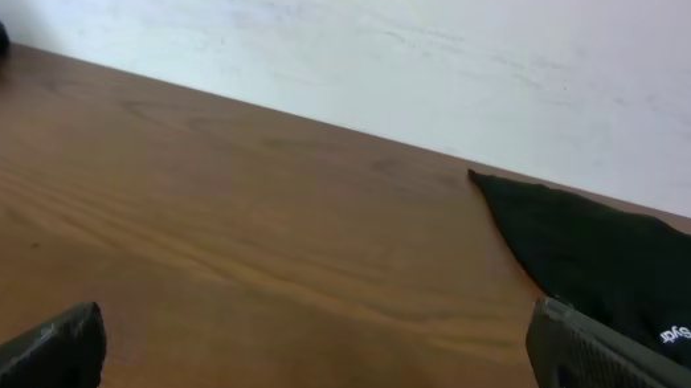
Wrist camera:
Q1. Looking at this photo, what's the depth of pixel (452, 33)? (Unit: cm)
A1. Estimated at 54.4 cm.

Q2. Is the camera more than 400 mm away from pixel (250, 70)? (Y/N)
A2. Y

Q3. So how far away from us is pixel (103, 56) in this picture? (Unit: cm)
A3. Somewhere near 61.1 cm.

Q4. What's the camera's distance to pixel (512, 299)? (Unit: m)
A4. That's 0.391 m.

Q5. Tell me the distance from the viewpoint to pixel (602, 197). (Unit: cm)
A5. About 62.2 cm.

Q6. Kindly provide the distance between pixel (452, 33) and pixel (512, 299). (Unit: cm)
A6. Around 33.2 cm.

